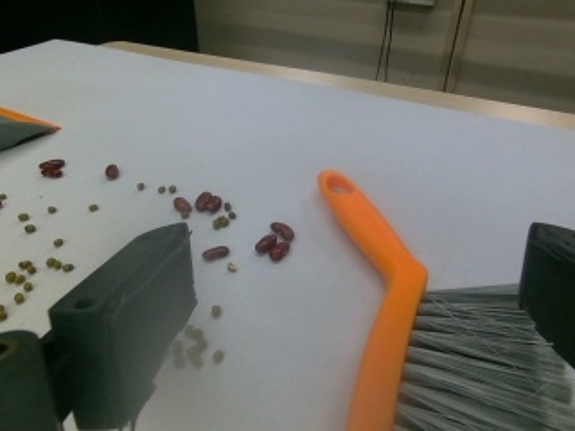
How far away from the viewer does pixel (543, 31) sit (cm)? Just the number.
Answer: 113.0
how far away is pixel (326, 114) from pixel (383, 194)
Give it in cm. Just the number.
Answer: 13.8
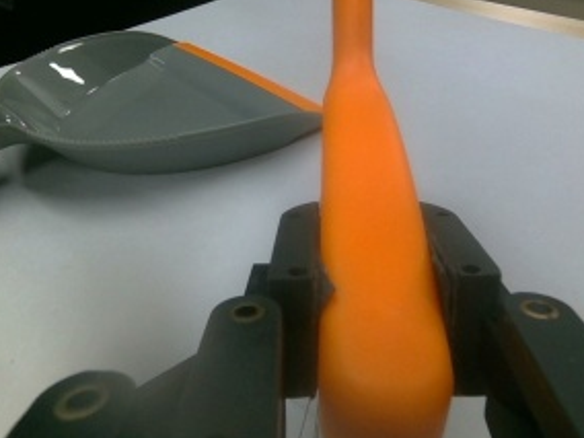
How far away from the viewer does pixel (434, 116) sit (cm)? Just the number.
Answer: 25.4
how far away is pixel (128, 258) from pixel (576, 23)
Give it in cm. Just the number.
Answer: 42.3
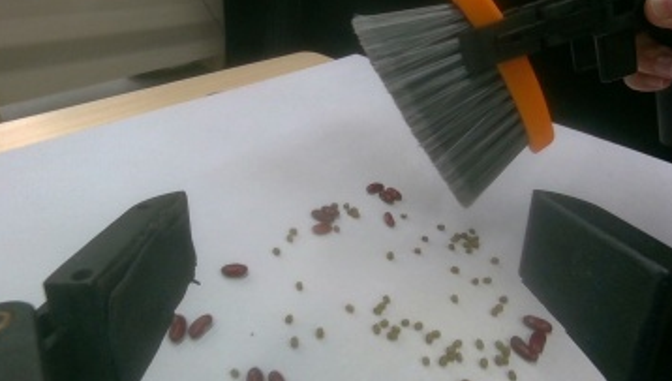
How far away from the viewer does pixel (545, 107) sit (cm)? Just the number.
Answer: 24.7
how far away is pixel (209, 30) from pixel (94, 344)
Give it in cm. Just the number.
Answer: 169.4
